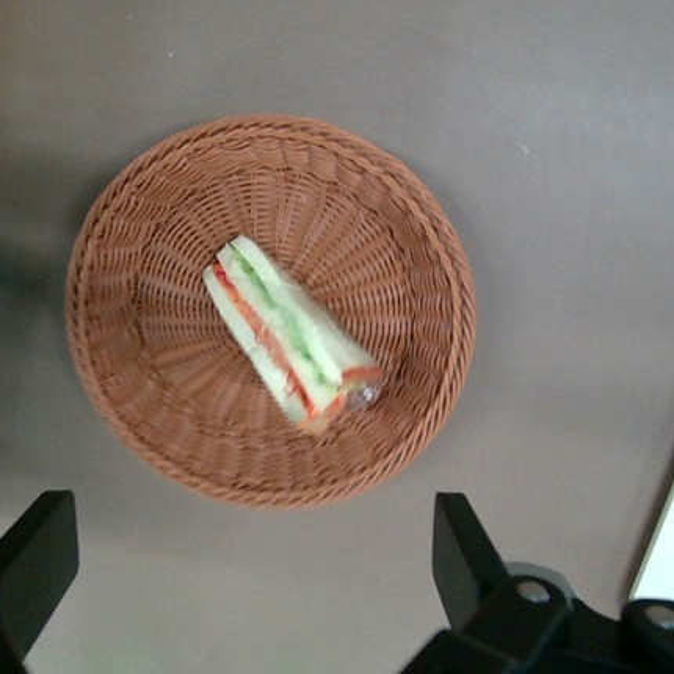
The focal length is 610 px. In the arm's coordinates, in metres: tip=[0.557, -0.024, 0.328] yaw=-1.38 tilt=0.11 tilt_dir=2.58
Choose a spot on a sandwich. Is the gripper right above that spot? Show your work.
Sandwich: at (312, 367)
Going straight down, the gripper lands at: (316, 277)
Error right in the image ≈ 0.003 m
Error up in the image ≈ -0.038 m
Image right, in the arm's axes = (cos(yaw), sin(yaw)) = (cos(-1.38), sin(-1.38)) = (0.190, -0.982)
Image up, in the arm's axes = (-sin(yaw), cos(yaw)) = (0.982, 0.190)
Move = error right × image right + error up × image up = 0.003 × (0.190, -0.982) + (-0.038) × (0.982, 0.190) = (-0.037, -0.010) m
Goal = tip + move = (0.557, -0.024) + (-0.037, -0.010) = (0.520, -0.034) m
Length of the move = √((-0.037)² + (-0.010)²) = 0.038 m
Lined up (within 0.02 m)? 0.038 ≥ 0.02, so no
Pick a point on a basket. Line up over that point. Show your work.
Basket: at (329, 204)
Going straight down, the gripper lands at: (316, 277)
Error right in the image ≈ 0.010 m
Error up in the image ≈ 0.054 m
Image right, in the arm's axes = (cos(yaw), sin(yaw)) = (cos(-1.38), sin(-1.38)) = (0.190, -0.982)
Image up, in the arm's axes = (-sin(yaw), cos(yaw)) = (0.982, 0.190)
Move = error right × image right + error up × image up = 0.010 × (0.190, -0.982) + 0.054 × (0.982, 0.190) = (0.055, 0.000) m
Goal = tip + move = (0.557, -0.024) + (0.055, 0.000) = (0.612, -0.024) m
Length of the move = √(0.055² + 0.000²) = 0.055 m
Lined up before moving (within 0.02 m)? 0.055 ≥ 0.02, so no
